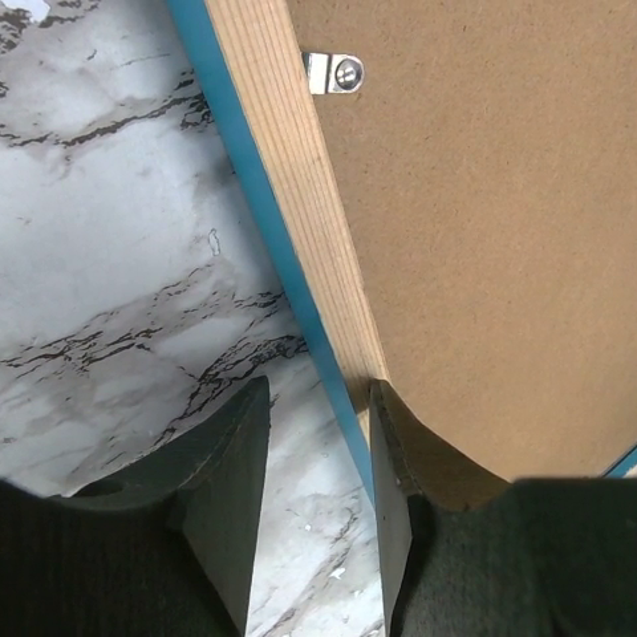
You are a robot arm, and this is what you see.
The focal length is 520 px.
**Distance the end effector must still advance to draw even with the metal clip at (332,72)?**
0.031 meters

